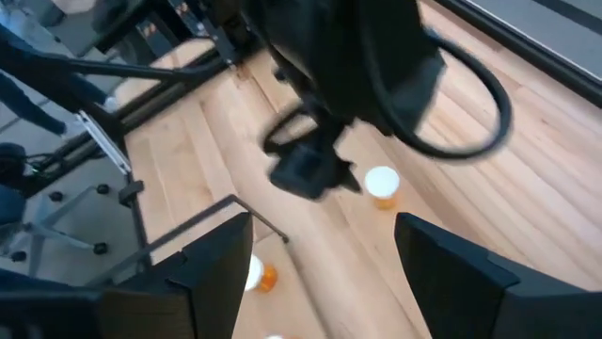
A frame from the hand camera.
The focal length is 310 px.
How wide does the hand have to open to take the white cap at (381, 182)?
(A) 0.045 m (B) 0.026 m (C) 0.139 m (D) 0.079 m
(A) 0.045 m
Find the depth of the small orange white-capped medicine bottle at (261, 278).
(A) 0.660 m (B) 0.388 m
(B) 0.388 m
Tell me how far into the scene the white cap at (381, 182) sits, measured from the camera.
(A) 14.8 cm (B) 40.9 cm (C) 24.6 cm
(B) 40.9 cm
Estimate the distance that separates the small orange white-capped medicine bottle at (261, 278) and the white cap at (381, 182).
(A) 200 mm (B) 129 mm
(A) 200 mm
